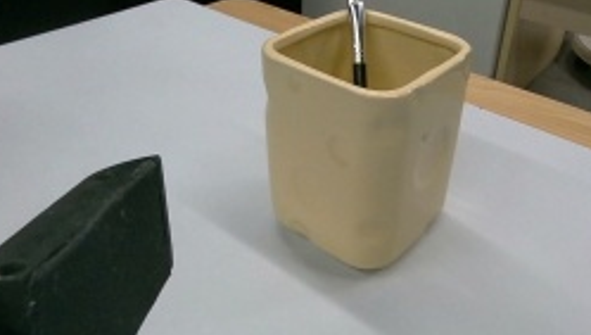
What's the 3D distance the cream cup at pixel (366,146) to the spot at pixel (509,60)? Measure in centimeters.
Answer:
That's roughly 140.0 cm.
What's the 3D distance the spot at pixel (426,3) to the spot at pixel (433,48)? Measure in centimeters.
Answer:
That's roughly 137.4 cm.
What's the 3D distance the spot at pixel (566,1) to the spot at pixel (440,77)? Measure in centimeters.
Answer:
That's roughly 128.8 cm.
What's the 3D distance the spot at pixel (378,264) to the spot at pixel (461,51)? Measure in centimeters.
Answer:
That's roughly 11.4 cm.
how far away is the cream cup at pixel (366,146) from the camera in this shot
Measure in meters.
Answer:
Depth: 0.216 m.
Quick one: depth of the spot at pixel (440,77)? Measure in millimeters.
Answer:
Approximately 218 mm.
